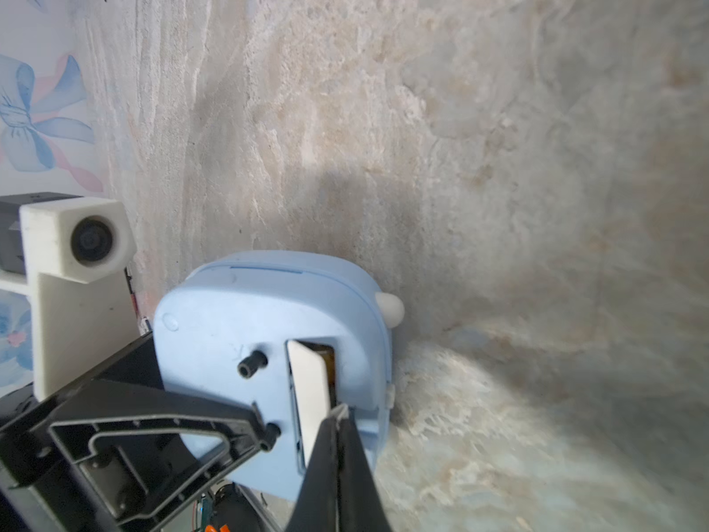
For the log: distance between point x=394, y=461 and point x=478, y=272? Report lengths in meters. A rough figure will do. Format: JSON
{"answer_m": 0.10}
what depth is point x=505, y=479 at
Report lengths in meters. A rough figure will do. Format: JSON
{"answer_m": 0.11}
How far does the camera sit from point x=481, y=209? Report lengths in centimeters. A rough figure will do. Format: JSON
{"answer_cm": 10}
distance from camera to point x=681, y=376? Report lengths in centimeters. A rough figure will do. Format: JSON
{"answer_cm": 8}
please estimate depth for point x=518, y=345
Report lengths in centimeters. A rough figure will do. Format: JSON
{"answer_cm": 10}
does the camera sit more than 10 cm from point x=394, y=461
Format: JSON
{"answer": true}
